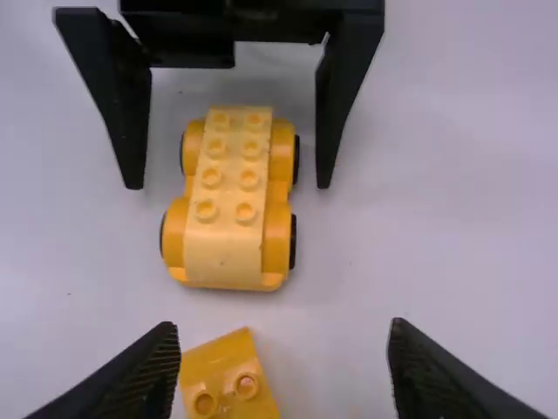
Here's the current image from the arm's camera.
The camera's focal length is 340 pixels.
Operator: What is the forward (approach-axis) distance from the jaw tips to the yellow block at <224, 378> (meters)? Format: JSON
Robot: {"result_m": 0.018}
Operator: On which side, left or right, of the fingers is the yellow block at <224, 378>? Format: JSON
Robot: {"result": "left"}
